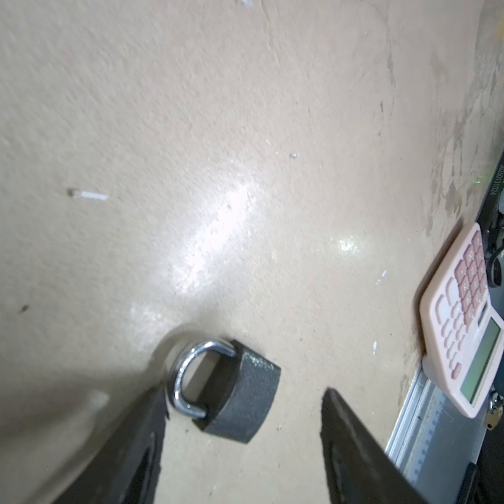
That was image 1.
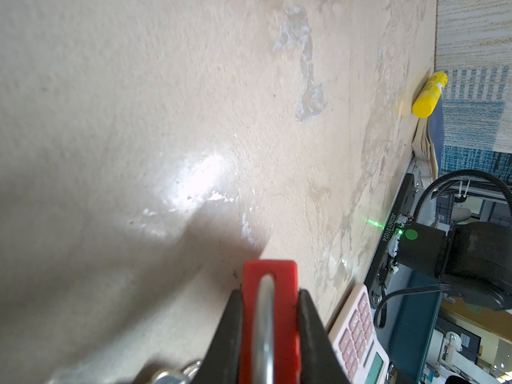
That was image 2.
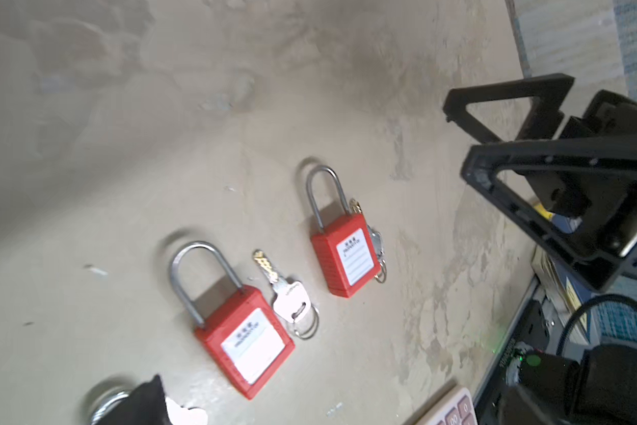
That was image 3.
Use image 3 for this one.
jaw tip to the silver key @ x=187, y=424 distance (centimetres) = 13.8
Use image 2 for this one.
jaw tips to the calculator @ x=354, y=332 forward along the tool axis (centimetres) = 8.6
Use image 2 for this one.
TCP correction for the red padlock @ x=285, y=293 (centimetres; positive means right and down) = 0.5, -1.3
